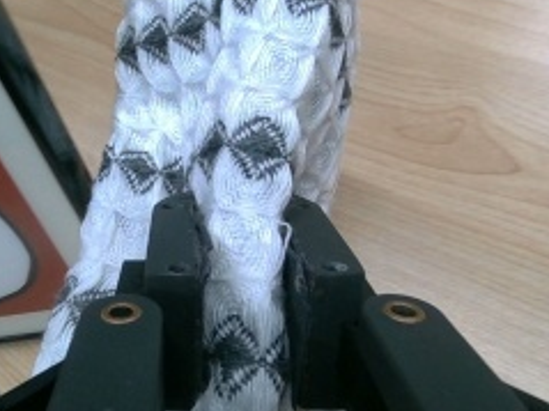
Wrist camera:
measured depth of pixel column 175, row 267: 75 millimeters
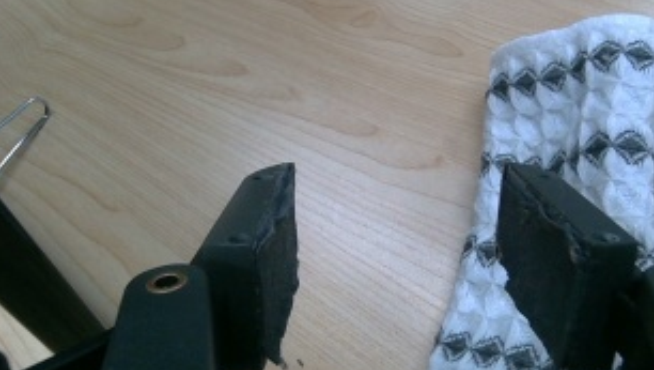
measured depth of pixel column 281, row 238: 85 millimeters
